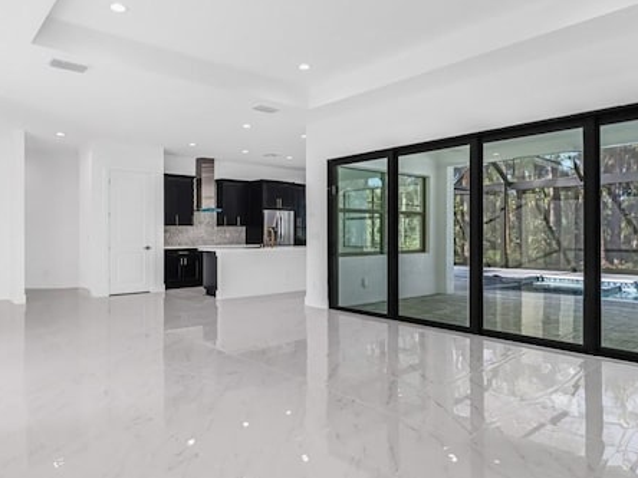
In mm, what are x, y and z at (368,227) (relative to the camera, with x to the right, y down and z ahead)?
(677, -153, 7195)

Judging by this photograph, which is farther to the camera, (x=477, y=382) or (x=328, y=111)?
(x=328, y=111)

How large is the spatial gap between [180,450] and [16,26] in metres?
3.69

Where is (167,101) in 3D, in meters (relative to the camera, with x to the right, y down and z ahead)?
(-1.88, -1.70, 6.40)

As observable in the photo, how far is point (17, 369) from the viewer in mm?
4070

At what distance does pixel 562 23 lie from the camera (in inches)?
169

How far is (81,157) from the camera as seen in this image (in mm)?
9955

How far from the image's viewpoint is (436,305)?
6319 millimetres

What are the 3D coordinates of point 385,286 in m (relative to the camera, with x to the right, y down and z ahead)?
(0.88, 0.63, 6.86)

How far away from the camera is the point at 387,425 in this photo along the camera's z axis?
2.94m

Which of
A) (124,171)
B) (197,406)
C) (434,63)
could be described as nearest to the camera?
(197,406)

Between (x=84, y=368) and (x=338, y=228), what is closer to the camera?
(x=84, y=368)

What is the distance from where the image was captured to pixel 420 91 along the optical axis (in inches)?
238

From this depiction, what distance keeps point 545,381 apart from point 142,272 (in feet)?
24.6

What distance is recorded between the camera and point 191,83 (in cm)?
568

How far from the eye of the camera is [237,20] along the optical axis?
4.56 m

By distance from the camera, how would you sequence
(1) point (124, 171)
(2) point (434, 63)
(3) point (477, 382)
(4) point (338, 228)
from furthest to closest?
1. (1) point (124, 171)
2. (4) point (338, 228)
3. (2) point (434, 63)
4. (3) point (477, 382)

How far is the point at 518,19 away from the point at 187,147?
659 centimetres

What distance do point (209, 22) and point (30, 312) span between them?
4.99 metres

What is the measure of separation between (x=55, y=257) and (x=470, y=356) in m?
8.68

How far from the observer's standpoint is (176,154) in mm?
10577

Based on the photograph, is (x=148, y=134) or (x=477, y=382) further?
(x=148, y=134)

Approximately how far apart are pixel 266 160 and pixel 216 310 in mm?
4754
